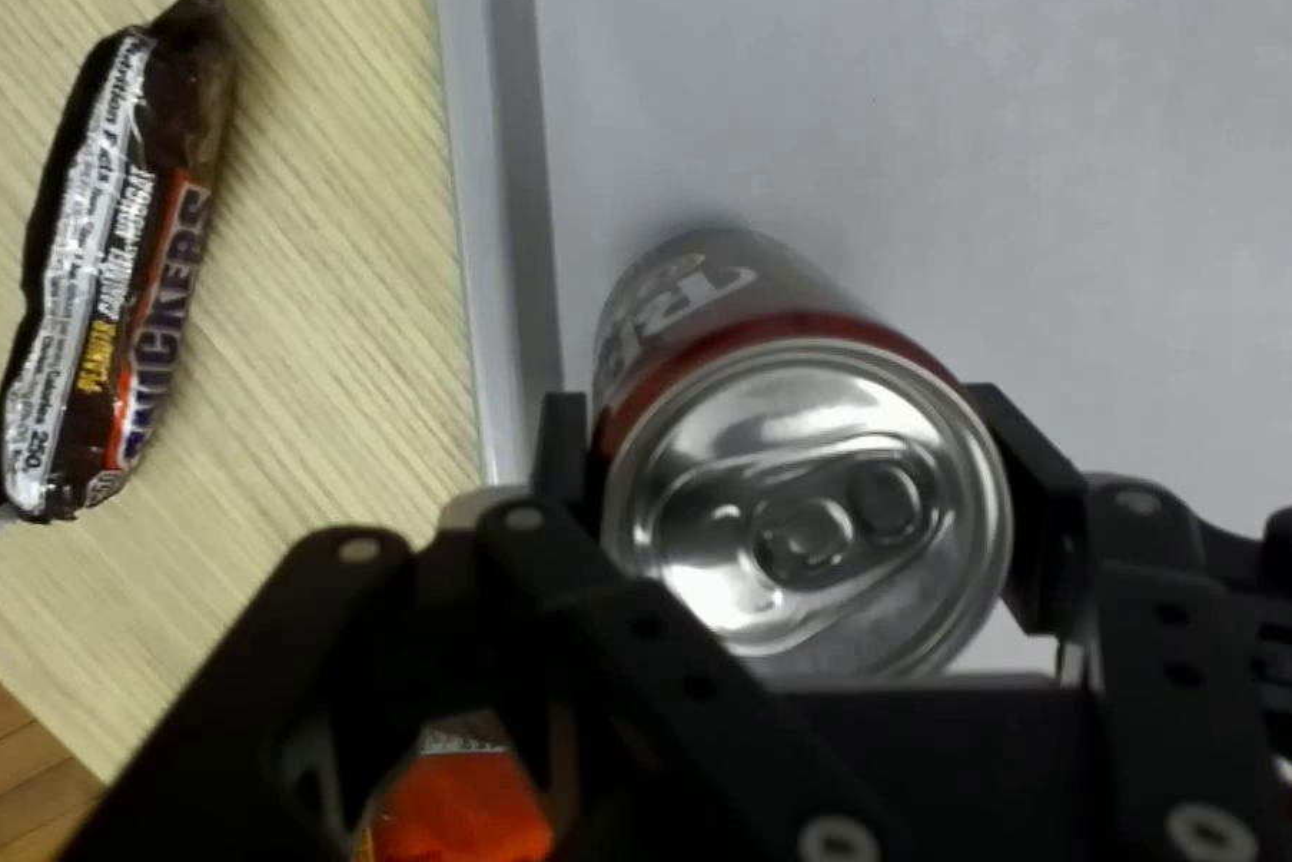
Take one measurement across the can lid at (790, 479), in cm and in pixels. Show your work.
Actual size ~ 5.2 cm
Edge pixels: (671, 388), (980, 625)
Size in pixels = sqrt((980 - 671)**2 + (625 - 388)**2) = 389 px
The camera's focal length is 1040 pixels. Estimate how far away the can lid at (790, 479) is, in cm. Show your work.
Distance from the camera = focal length * actual size / size in pixels = 1040 * 5.2 / 389 = 13.9 cm
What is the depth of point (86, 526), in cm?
27.6
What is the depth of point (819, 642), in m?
0.144
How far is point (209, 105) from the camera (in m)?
0.222
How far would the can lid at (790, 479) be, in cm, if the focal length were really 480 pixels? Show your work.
Distance from the camera = focal length * actual size / size in pixels = 480 * 5.2 / 389 = 6.4 cm
